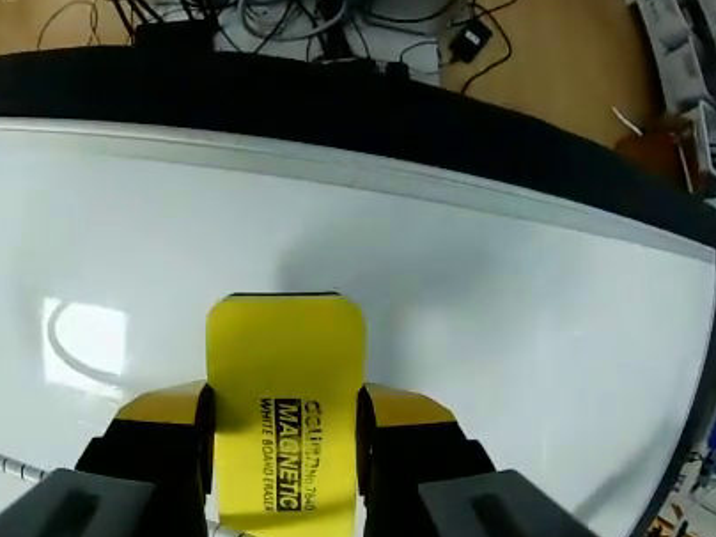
nearer the camera, the whiteboard located at (66, 220) or the eraser located at (280, 413):
eraser
measured depth of the point at (569, 436) (mm):
231
the point at (339, 272) z distance from camera (mm):
177
the point at (250, 396) distance from lens (mm):
99
the point at (158, 406) distance from viewpoint (mm):
79
depth of the point at (300, 408) (mm):
101
